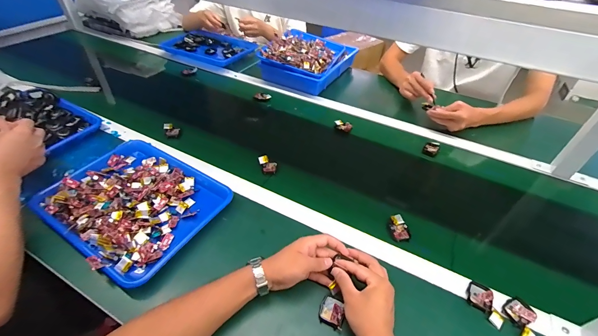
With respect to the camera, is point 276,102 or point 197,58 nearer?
point 276,102

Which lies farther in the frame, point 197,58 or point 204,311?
point 197,58

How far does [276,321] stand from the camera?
0.440m

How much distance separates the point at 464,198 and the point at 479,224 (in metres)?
0.110

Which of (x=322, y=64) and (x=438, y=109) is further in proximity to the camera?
(x=322, y=64)

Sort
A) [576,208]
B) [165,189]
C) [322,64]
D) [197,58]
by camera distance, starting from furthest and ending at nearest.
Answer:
[197,58], [322,64], [576,208], [165,189]

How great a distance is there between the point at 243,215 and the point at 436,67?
2.855 feet

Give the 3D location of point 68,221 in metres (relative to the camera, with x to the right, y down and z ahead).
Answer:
(-0.429, 0.100, 0.531)

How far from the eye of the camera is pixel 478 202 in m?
1.131

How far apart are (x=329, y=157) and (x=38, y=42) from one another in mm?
1275

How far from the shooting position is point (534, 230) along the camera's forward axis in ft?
2.632

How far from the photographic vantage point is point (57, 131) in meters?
0.695

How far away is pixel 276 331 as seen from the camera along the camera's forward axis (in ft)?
1.409

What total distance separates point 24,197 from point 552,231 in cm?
125.7

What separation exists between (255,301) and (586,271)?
0.802 m

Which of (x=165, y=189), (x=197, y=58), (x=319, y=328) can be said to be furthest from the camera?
(x=197, y=58)

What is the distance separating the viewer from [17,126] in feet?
1.690

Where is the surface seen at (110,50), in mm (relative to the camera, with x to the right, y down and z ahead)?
(-918, -573, 1395)

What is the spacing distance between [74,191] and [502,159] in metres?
0.998

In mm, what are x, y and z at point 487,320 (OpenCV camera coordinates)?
(295, 238, 447)

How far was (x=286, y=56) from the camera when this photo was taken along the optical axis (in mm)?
936

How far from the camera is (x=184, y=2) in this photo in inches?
50.44

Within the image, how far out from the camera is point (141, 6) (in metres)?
1.144
